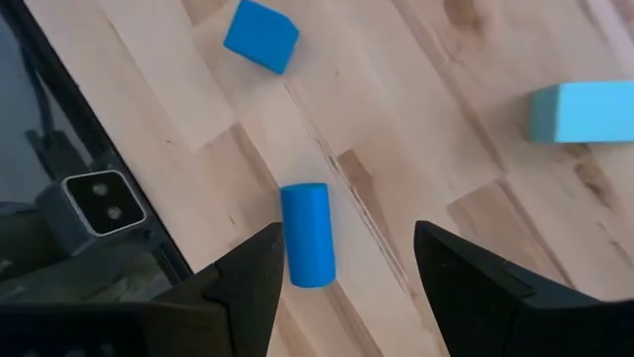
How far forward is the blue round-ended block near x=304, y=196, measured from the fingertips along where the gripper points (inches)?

Still 3.2 in.

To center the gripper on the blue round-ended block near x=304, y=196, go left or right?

Left.

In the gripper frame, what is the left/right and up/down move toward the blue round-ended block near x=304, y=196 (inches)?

The gripper should go 0.9 in left and 0.9 in down.

